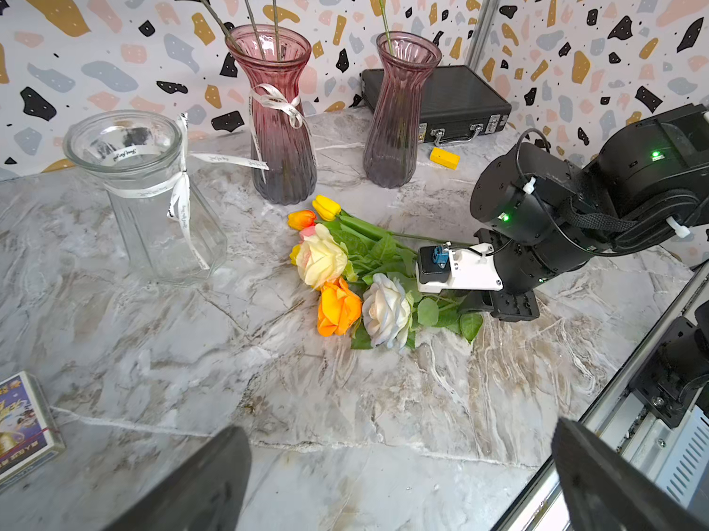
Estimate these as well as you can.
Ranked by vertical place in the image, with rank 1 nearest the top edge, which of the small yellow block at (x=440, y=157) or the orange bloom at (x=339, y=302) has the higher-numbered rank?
the orange bloom
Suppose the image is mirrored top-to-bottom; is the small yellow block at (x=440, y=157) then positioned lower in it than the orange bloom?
yes
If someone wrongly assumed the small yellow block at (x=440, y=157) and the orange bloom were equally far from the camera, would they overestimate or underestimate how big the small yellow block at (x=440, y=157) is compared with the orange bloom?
underestimate
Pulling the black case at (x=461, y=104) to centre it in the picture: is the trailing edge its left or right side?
right
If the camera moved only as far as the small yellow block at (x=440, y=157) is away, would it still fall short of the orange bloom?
no
